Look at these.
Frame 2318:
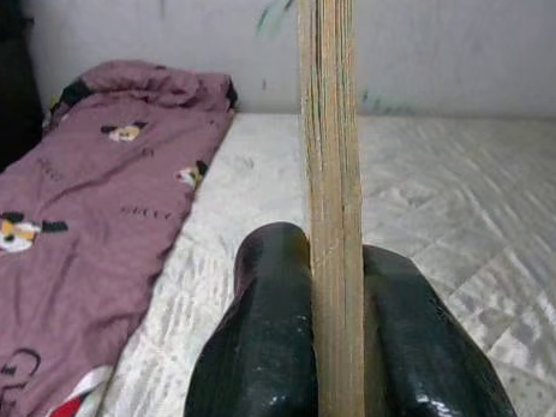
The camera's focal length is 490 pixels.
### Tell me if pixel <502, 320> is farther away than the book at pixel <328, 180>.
yes

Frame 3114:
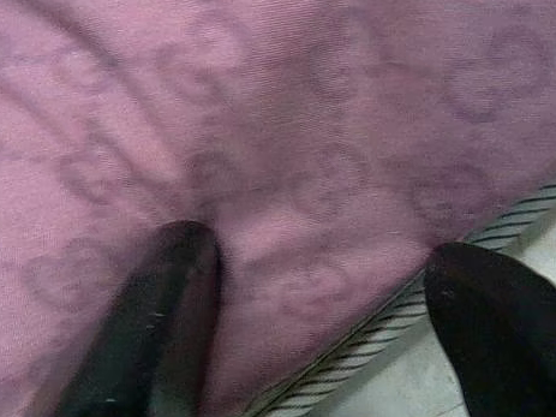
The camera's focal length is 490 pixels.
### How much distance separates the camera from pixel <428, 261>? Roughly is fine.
Its depth is about 3 inches.

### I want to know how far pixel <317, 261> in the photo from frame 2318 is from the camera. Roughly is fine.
3 inches, roughly.

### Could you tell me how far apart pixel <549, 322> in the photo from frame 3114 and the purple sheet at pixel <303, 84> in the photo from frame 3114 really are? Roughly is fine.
About 2 inches apart.

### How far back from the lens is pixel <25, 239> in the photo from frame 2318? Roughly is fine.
Maybe 33 inches.

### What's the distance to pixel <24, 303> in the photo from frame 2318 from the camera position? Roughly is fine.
Its depth is about 27 inches.

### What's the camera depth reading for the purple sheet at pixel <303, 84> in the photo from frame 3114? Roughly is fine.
About 4 inches.

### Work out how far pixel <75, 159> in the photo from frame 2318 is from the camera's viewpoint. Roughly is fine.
About 43 inches from the camera.

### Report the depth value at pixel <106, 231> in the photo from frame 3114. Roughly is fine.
It's about 4 inches away.

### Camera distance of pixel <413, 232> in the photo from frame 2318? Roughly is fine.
The camera is 34 inches from pixel <413, 232> in the photo from frame 2318.

